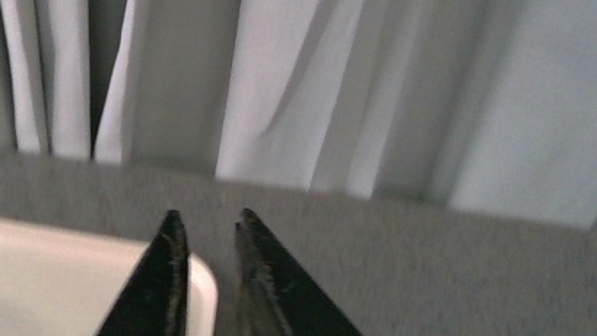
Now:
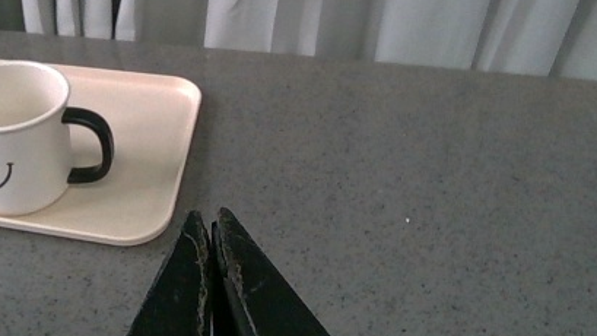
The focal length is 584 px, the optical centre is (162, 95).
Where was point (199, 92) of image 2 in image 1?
[215, 282]
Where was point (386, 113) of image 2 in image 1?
[488, 314]
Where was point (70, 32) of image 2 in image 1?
[34, 148]
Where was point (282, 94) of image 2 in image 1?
[332, 271]
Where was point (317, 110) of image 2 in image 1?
[387, 307]
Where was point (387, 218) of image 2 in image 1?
out of view
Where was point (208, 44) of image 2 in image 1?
[222, 172]
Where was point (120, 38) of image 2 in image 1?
[101, 158]
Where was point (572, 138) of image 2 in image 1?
out of view
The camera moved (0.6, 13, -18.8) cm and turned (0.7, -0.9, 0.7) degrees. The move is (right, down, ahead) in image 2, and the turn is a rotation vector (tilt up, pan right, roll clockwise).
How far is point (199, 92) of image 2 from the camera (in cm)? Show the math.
Same point in image 1: (215, 282)
Lens distortion: small
Without the rotation = (215, 282) rotated by (-0.7, 0.9, -0.7) degrees = (227, 289)
Disparity in y = 289 - 92 = 197 px
Pixels from centre = 289 - 95 = 194 px
Depth = (focal length × move down - pixels from centre × move ahead) / disparity = (584 × 13 - 194 × (-18.8)) / 197 = (7592 - (-3647.2)) / 197 = 11239.2 / 197 = 57.1 cm
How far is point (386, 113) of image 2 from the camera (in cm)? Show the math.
Same point in image 1: (488, 314)
Lens distortion: small
Without the rotation = (488, 314) rotated by (-0.7, 0.9, -0.7) degrees = (504, 320)
Disparity in y = 320 - 113 = 207 px
Pixels from centre = 320 - 95 = 225 px
Depth = (focal length × move down - pixels from centre × move ahead) / disparity = (584 × 13 - 225 × (-18.8)) / 207 = (7592 - (-4230)) / 207 = 11822 / 207 = 57.1 cm
